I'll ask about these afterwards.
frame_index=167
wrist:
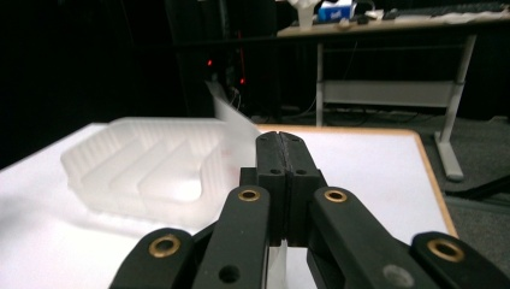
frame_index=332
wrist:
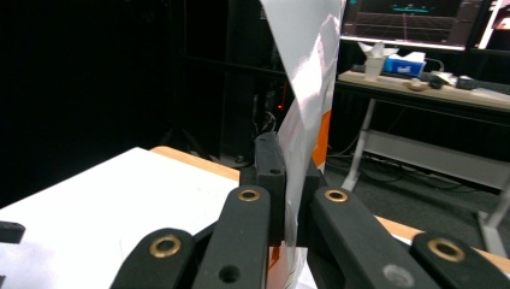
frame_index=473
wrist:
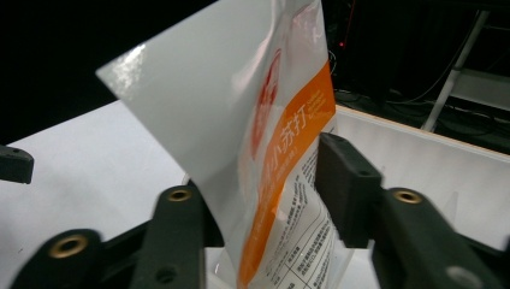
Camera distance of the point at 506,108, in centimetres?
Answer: 121.9 cm
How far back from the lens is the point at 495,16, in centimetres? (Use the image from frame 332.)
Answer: 133.2 cm
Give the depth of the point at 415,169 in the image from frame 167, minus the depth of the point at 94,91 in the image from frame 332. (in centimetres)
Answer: -68.1 cm
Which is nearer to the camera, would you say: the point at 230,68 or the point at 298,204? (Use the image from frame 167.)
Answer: The point at 298,204
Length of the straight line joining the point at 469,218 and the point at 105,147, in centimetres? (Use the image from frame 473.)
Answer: 36.5 cm
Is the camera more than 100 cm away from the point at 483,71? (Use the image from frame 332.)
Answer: Yes
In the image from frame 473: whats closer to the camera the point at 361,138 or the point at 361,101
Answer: The point at 361,138
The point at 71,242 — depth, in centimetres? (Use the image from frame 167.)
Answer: 34.0 cm
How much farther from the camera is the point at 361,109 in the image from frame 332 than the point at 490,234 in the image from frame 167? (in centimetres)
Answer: 87.3 cm
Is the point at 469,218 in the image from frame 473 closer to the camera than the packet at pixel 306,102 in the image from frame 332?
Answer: No
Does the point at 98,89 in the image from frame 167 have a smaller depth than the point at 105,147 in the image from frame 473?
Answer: No
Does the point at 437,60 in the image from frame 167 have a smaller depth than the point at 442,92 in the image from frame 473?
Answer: No
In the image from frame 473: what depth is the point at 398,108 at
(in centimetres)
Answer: 176.5 cm
